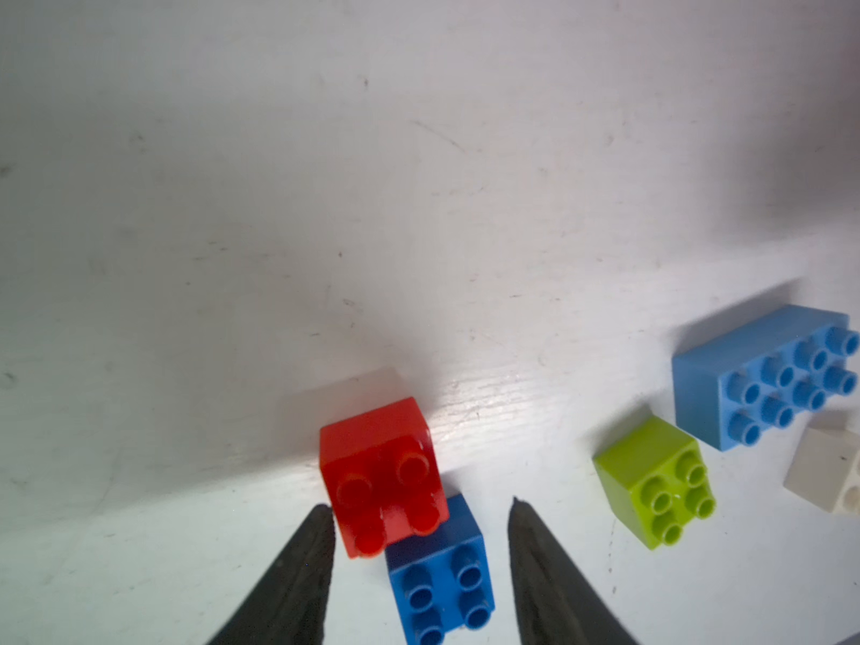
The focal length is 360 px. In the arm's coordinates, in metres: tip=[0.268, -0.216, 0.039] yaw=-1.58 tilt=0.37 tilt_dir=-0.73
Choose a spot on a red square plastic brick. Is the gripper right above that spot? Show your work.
Red square plastic brick: pixel (382, 474)
Spot straight below the gripper: (419, 504)
Offset right in the image: about -0.010 m
Offset up in the image: about 0.009 m
Image right, in the arm's axes = (cos(yaw), sin(yaw)) = (cos(-1.58), sin(-1.58)) = (-0.009, -1.000)
Image up, in the arm's axes = (-sin(yaw), cos(yaw)) = (1.000, -0.009)
Move = offset right * image right + offset up * image up = -0.010 * (-0.009, -1.000) + 0.009 * (1.000, -0.009) = (0.009, 0.010) m
Goal = tip + move = (0.268, -0.216) + (0.009, 0.010) = (0.277, -0.206) m
Length of the move = sqrt(0.009^2 + 0.010^2) = 0.013 m
Lined up (within 0.02 m)? 0.013 < 0.02, so yes
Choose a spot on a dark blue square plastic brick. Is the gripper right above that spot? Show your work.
Dark blue square plastic brick: pixel (439, 571)
Spot straight below the gripper: (419, 504)
Offset right in the image: about 0.007 m
Offset up in the image: about -0.026 m
Image right, in the arm's axes = (cos(yaw), sin(yaw)) = (cos(-1.58), sin(-1.58)) = (-0.009, -1.000)
Image up, in the arm's axes = (-sin(yaw), cos(yaw)) = (1.000, -0.009)
Move = offset right * image right + offset up * image up = 0.007 * (-0.009, -1.000) + (-0.026) * (1.000, -0.009) = (-0.026, -0.007) m
Goal = tip + move = (0.268, -0.216) + (-0.026, -0.007) = (0.242, -0.223) m
Length of the move = sqrt((-0.026)^2 + (-0.007)^2) = 0.027 m
Lined up (within 0.02 m)? 0.027 >= 0.02, so no
